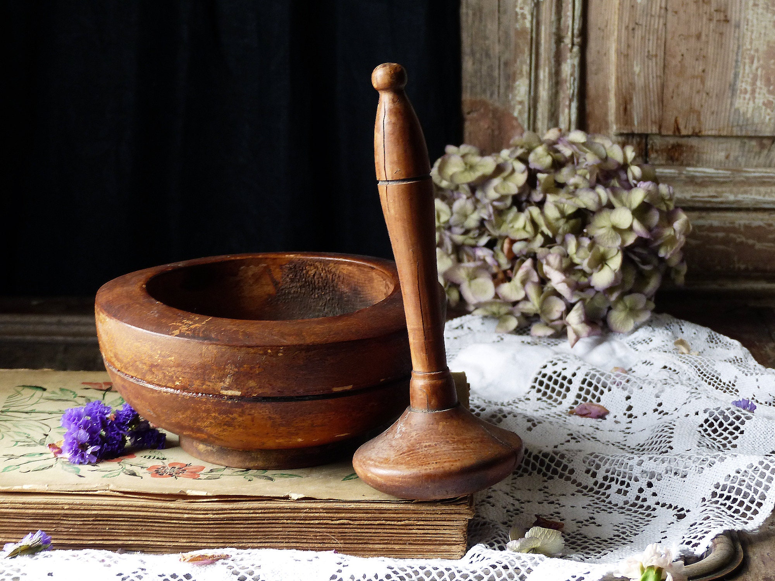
What's the camera depth reading for the wooden mortar bowl @ (260, 352)?
Answer:
24in.
Check: the spot at (4, 455) nearer than 60in to camera? (yes/no)
Answer:
Yes.
Please estimate how far the bowl rim @ (248, 330) lies from the wooden pestle @ (433, 406).
Answer:
4in.
depth check: the spot at (296, 271) vs the bowl rim @ (248, 330), which is farther
Answer:
The spot at (296, 271).
From where the camera sits, does the spot at (315, 289) lie nearer than the spot at (193, 342)? (yes/no)
Answer:
No.
How far away from the viewer does the pestle handle @ (411, 233) sit?
Answer:
24in.
what depth is the wooden pestle @ (433, 406) at
Answer:
25in.
